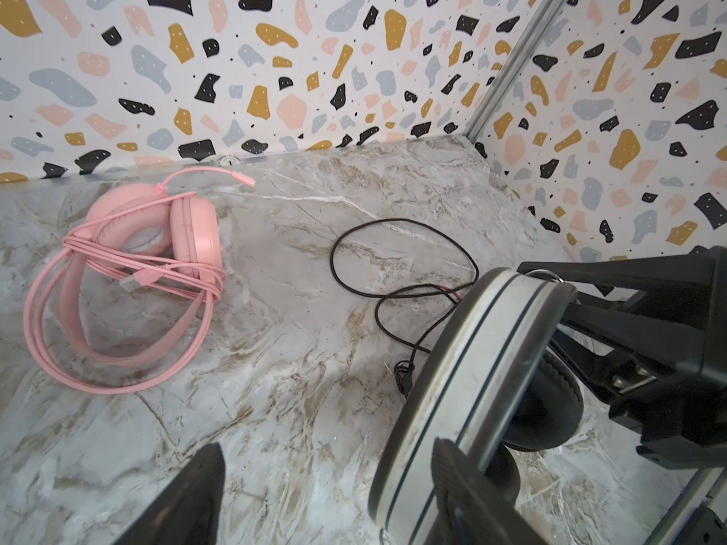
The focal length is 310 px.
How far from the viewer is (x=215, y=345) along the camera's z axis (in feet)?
1.15

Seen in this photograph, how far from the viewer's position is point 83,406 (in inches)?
10.91

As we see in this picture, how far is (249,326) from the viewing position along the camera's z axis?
0.38 m

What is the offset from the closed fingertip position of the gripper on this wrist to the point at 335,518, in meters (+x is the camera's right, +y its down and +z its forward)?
(-0.019, 0.183, 0.214)

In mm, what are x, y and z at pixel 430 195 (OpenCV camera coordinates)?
(128, -143, 637)

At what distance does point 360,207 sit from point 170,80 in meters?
0.33

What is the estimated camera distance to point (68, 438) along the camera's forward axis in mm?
261

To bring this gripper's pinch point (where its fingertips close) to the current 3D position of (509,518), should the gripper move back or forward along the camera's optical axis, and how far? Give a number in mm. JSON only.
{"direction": "back", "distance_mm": 26}

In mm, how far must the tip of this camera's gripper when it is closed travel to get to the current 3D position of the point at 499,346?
82

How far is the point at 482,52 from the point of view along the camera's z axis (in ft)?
2.20

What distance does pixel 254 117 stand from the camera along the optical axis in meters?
0.52

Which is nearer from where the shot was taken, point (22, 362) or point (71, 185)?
point (22, 362)

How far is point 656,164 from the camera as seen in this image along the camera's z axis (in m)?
0.60

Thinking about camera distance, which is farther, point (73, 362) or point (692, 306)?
point (73, 362)

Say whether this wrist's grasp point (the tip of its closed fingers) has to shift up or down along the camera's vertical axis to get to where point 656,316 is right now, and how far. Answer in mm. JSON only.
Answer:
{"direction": "up", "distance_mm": 33}

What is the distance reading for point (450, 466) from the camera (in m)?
0.09

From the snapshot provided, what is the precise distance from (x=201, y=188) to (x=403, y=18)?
1.376 ft

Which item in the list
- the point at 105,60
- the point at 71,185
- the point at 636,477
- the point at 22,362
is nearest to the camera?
the point at 22,362

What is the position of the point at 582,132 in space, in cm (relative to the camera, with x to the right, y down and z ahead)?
(43.0, -26.0, 67.6)

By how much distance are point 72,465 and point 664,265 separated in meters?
0.47

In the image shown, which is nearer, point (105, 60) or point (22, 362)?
point (22, 362)

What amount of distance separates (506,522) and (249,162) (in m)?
0.57

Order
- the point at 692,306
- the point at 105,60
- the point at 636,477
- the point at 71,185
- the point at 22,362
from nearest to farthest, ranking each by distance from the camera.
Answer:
1. the point at 692,306
2. the point at 22,362
3. the point at 105,60
4. the point at 71,185
5. the point at 636,477

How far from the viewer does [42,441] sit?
0.25m

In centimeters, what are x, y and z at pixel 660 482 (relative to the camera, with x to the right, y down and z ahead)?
(41.3, 27.5, 46.5)

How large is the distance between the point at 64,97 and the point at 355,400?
51.3 centimetres

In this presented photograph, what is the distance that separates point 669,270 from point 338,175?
0.49 metres
